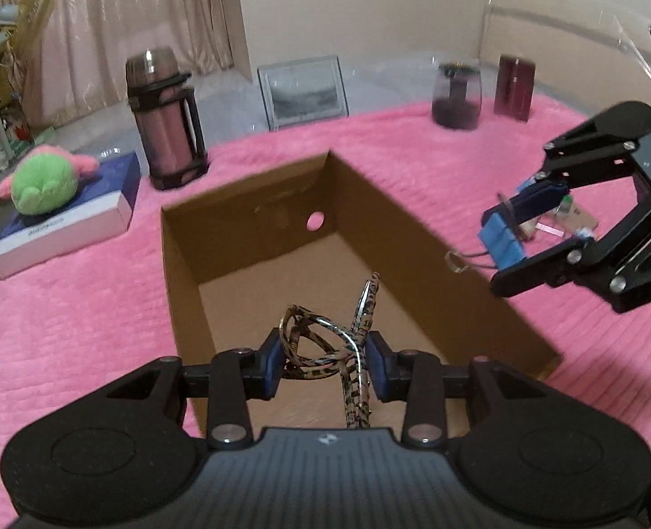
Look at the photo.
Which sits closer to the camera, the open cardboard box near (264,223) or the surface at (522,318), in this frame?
The surface at (522,318) is in front.
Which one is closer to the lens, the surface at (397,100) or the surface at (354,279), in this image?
The surface at (354,279).
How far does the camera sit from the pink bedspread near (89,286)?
It's 436 millimeters away.
